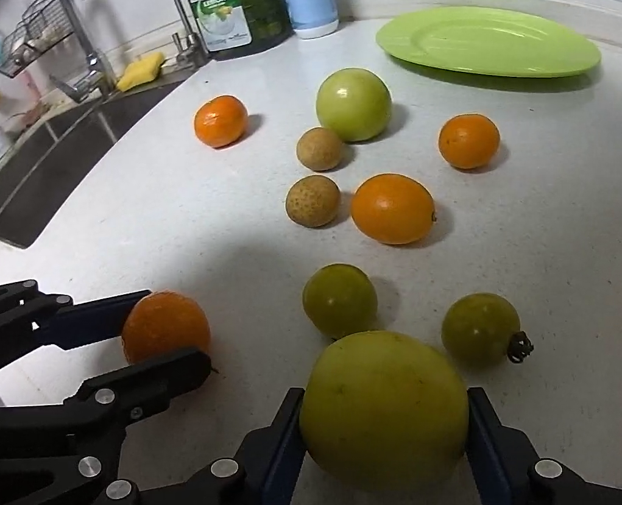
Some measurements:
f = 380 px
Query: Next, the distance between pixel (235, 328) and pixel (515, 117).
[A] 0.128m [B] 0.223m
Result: B
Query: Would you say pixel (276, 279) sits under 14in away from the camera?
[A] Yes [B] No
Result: A
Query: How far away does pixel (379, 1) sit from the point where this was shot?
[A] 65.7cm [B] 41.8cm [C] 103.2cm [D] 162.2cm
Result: B
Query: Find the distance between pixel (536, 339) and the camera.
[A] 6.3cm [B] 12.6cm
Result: B
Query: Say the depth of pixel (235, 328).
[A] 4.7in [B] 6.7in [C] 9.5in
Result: B
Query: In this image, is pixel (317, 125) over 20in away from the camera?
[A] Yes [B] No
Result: B
